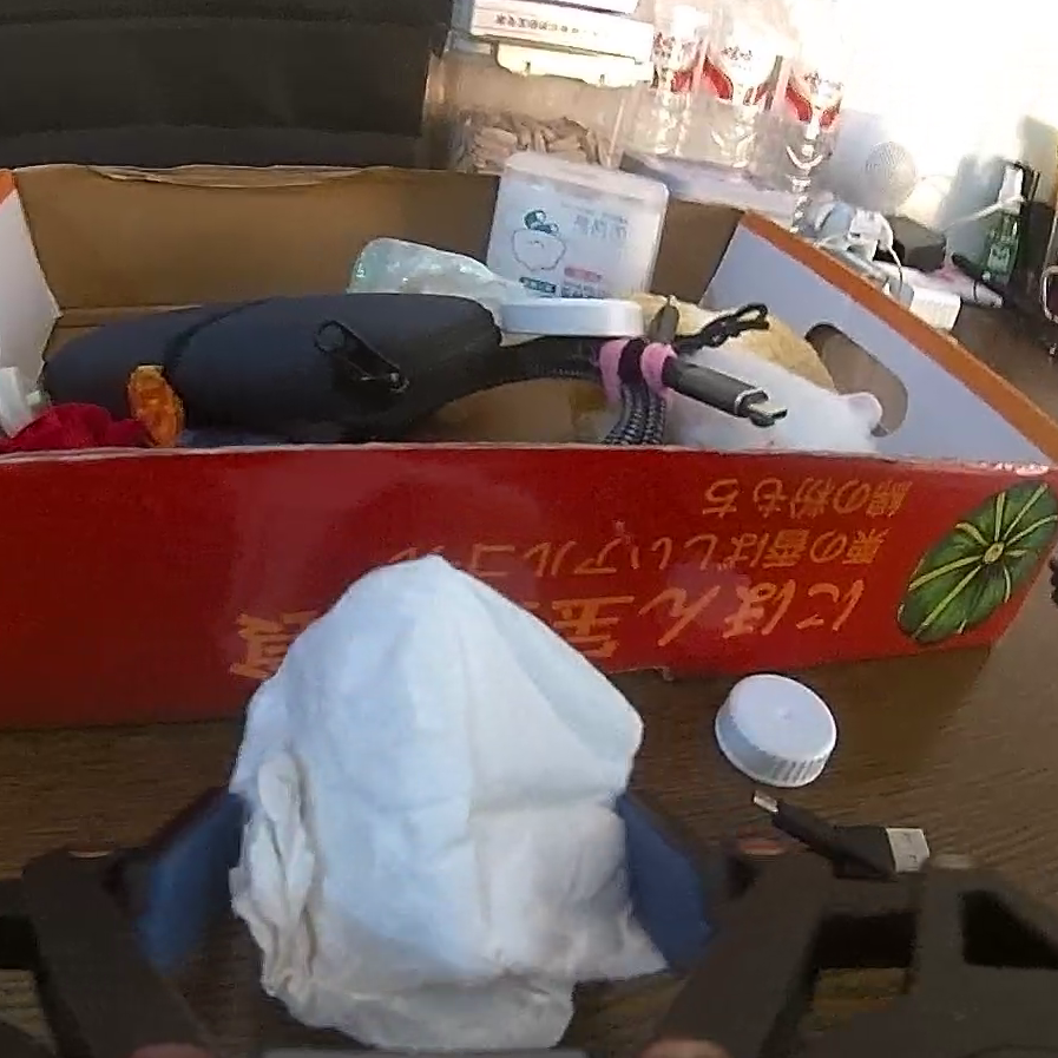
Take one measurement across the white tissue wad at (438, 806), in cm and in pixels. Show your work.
Physical size ≈ 5.8 cm
Opposite edges: (247, 825), (623, 789)
Apparent size = √((623 − 247)² + (825 − 789)²) = 378 px
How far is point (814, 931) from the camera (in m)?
0.078
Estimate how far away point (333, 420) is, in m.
0.214
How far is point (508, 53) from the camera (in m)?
0.406
